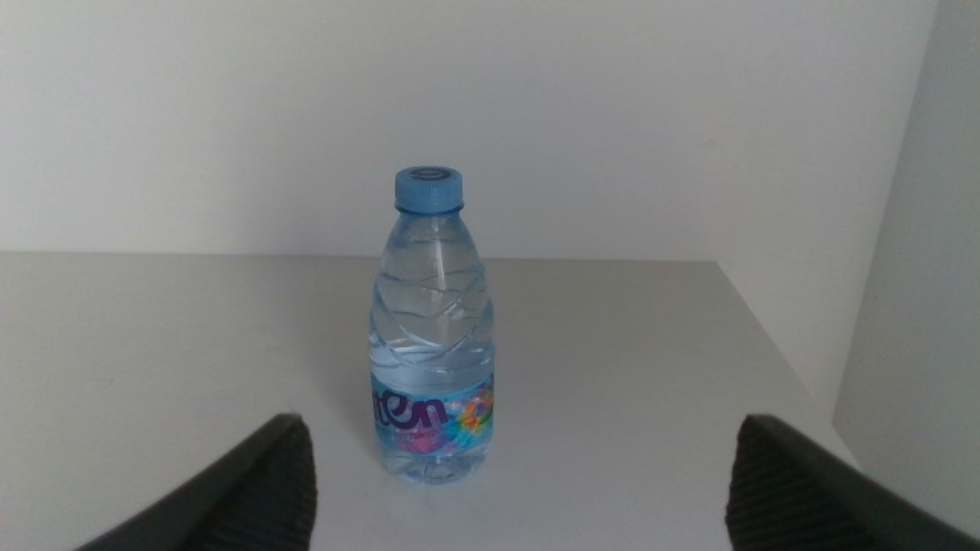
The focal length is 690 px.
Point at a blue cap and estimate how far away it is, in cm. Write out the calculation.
Location: (426, 184)
Endpoints: (395, 189), (461, 189)
Size in pixels = 461 − 395 = 66 px
Real size ≈ 3.1 cm
Depth = focal length × real size / size in pixels = 690 × 3.1 / 66 = 32.4 cm
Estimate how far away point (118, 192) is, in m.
0.637
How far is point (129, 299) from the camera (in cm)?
56.9
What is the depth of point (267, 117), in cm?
60.5
